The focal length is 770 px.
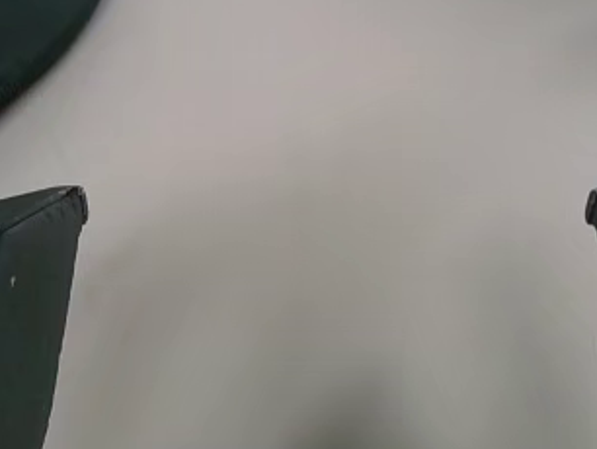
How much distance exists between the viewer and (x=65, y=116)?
0.651ft

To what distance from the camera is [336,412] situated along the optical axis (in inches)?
5.69

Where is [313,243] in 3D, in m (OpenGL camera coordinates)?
(0.003, -0.004, -0.166)

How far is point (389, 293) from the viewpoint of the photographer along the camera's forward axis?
0.156 metres

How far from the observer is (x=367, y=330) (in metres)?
0.153

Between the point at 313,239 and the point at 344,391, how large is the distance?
1.35 inches

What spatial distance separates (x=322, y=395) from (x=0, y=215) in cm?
8.0

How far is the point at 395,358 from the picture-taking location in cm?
14.8

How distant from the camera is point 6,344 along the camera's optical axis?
0.074m

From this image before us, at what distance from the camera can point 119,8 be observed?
0.741 ft

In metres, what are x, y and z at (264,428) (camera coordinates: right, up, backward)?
(-0.006, -0.037, -0.144)

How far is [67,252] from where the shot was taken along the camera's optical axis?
0.096 metres

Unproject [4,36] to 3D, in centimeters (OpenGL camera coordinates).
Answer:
(-8.3, 5.3, -21.2)

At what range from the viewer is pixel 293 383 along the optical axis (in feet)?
0.486
